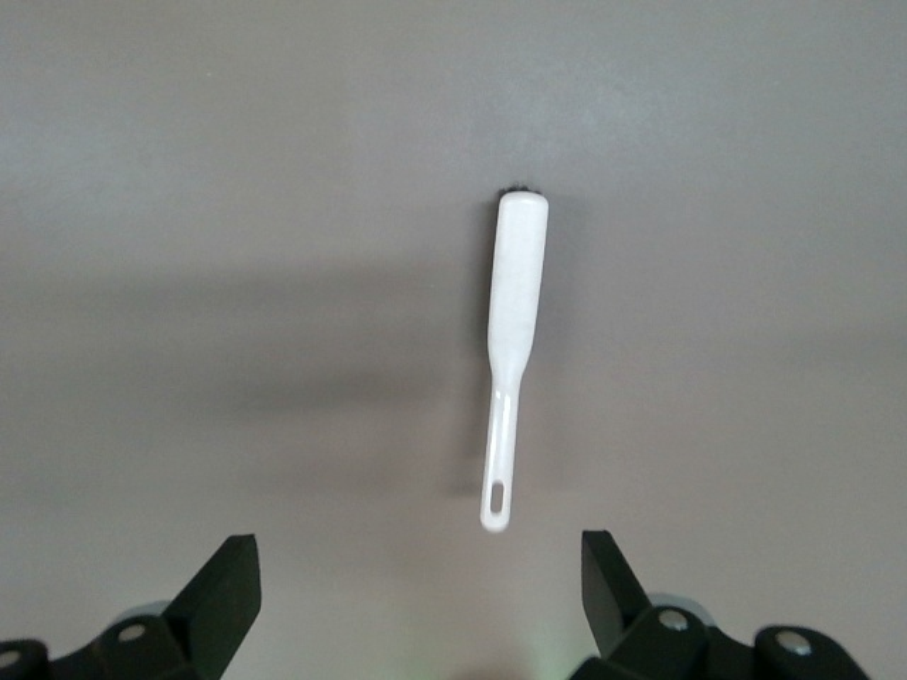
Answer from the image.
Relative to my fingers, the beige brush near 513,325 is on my right.
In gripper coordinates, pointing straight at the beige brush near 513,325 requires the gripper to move up.
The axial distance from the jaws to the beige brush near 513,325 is 29 centimeters.
